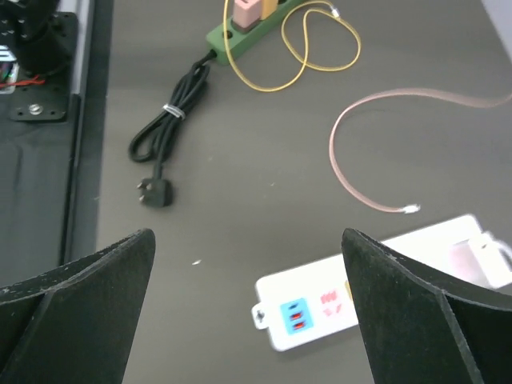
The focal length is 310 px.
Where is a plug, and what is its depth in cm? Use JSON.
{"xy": [157, 194], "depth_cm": 37.8}
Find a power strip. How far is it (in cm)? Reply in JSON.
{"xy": [306, 306], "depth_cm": 34.8}
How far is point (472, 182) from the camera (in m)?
0.465
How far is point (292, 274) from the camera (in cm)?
35.9
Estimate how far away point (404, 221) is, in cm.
43.0
